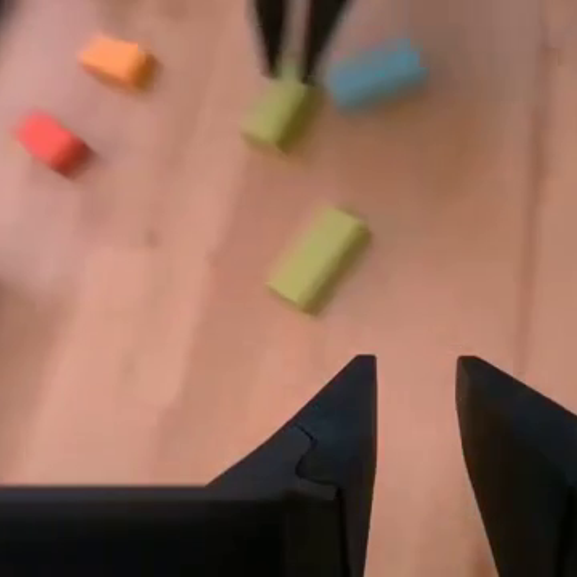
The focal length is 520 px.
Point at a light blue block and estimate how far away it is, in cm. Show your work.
Location: (375, 72)
Opposite edges: (329, 96), (421, 57)
Apparent span = sqrt((421 - 329)^2 + (96 - 57)^2) = 100 px
Physical span: about 6.5 cm
Depth = focal length * physical span / apparent span = 520 * 6.5 / 100 = 33.8 cm
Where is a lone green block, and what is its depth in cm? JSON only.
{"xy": [316, 255], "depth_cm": 30.3}
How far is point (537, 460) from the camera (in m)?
0.067
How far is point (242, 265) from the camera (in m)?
0.327
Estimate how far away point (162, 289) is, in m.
0.333
